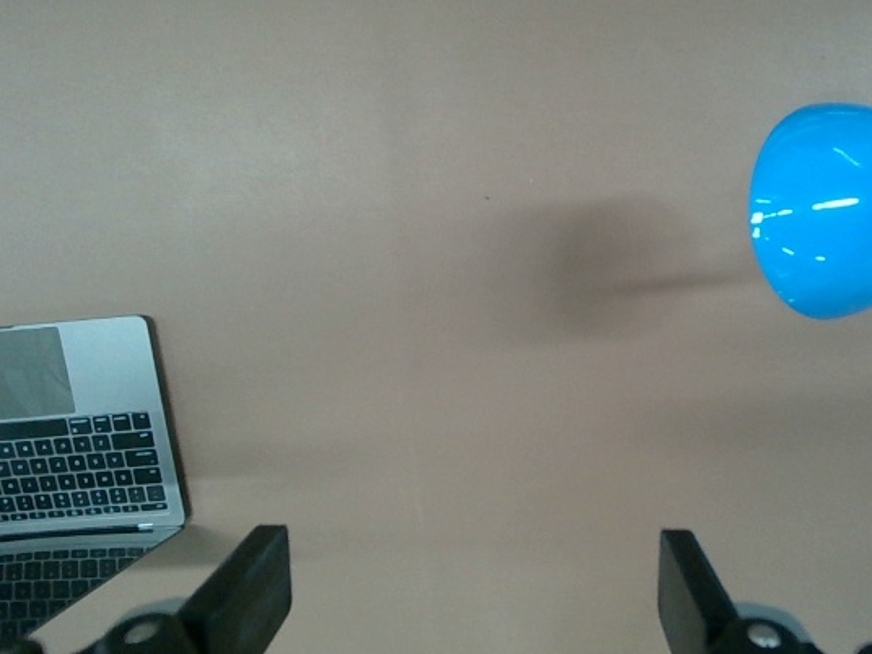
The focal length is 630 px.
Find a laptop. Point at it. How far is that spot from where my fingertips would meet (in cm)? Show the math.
Where the fingertips would meet: at (479, 542), depth ≈ 16.4 cm
Laptop: at (88, 472), depth ≈ 60.6 cm
Ahead = object depth - fingertip depth = 60.6 - 16.4 = 44.2 cm
Right of the fingertips ≈ -41.0 cm
Down from the fingertips ≈ 9.5 cm
Straight-line distance = √(ahead² + right² + down²) = √(44.2² + (-41.0)² + 9.5²) = 61.0 cm
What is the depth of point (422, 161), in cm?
55.6
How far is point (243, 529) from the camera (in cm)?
62.1
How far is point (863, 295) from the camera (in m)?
0.318
